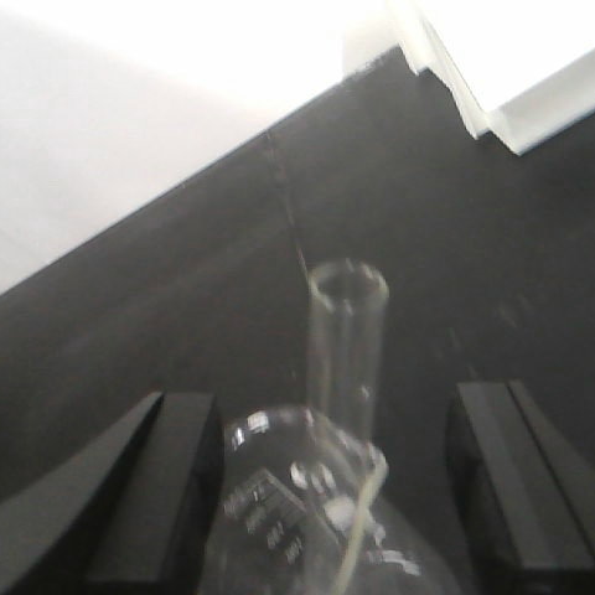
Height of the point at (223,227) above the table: 0 millimetres
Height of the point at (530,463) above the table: 160 millimetres
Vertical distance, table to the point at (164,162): 35 millimetres
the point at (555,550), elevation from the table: 167 millimetres
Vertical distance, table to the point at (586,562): 167 millimetres
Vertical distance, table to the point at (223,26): 113 millimetres
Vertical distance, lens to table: 245 millimetres
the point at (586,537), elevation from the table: 166 millimetres
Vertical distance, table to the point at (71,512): 199 millimetres
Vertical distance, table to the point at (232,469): 84 millimetres
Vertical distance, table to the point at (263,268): 0 millimetres
